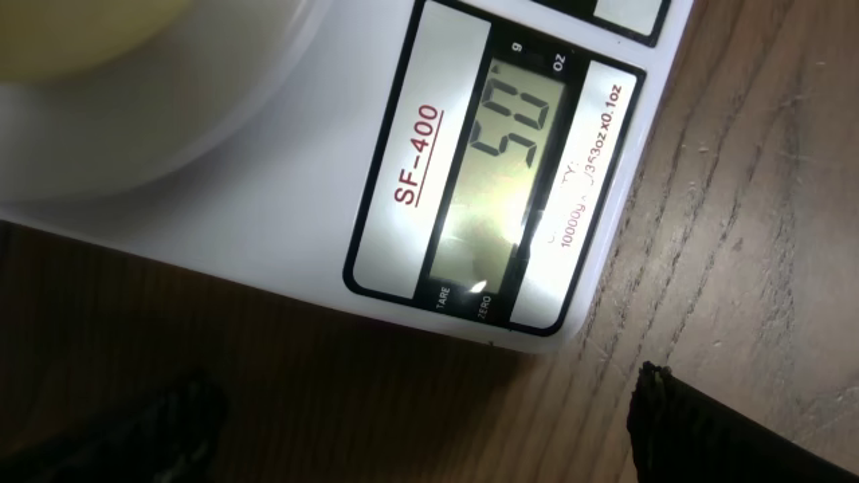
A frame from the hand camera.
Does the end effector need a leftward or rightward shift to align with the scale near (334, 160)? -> left
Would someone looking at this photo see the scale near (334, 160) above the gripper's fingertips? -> yes
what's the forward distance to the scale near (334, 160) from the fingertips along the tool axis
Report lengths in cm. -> 2.3
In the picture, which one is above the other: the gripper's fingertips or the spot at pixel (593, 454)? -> the gripper's fingertips
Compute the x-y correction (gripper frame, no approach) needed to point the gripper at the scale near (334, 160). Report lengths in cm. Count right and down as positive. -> [-2.0, -4.6]
